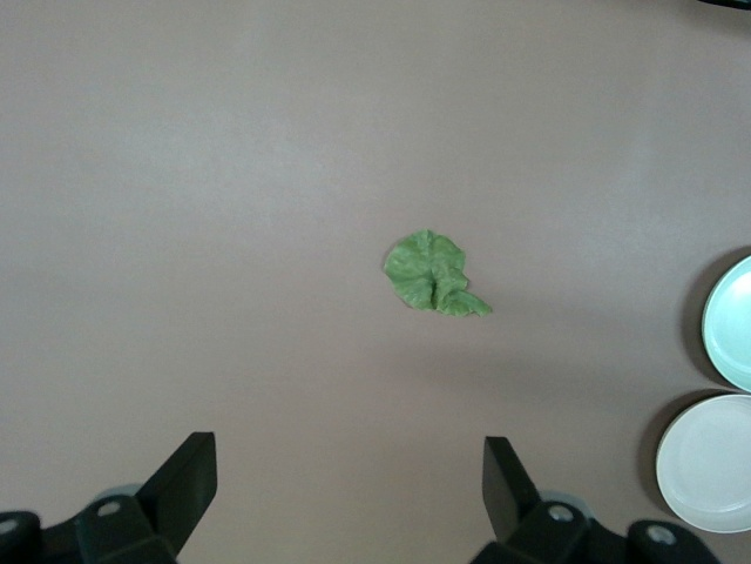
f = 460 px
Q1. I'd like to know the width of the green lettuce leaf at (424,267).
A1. About 9.0 centimetres

